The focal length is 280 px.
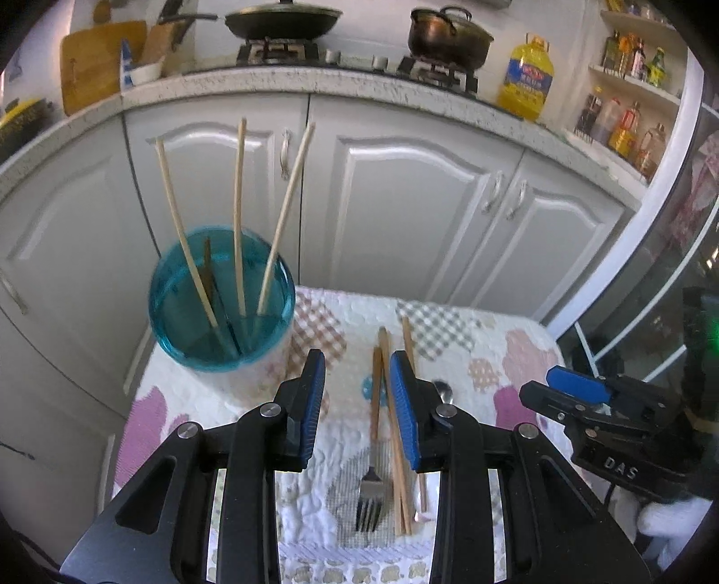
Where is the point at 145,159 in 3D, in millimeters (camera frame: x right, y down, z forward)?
(-504, -322, 462)

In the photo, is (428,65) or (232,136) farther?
(428,65)

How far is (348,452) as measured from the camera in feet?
0.800

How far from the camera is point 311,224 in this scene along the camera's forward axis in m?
0.631

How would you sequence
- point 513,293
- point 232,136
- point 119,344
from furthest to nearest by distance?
point 513,293
point 119,344
point 232,136

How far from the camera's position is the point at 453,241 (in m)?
0.656

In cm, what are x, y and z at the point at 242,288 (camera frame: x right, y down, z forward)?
(-10.3, -0.5, 23.8)

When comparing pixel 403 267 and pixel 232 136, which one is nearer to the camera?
pixel 232 136

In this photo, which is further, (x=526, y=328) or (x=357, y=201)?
(x=357, y=201)

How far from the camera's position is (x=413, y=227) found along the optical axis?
629mm

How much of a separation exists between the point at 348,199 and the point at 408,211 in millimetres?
137

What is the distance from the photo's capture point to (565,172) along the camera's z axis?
1.525 ft

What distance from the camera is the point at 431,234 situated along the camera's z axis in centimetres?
64.2

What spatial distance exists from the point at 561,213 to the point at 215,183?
0.853m

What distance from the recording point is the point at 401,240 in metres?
0.660

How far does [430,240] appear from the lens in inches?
25.80

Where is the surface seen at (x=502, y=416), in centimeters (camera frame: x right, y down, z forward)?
(18.3, 15.3, 28.7)

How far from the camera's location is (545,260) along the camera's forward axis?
2.232ft

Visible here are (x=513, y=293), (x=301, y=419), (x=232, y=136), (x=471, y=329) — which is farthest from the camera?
(x=513, y=293)

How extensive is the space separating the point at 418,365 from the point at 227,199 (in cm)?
54.4

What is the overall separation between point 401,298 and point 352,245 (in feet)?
0.799

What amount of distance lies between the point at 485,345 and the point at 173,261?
1.269 ft

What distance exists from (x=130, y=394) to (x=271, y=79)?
0.851m
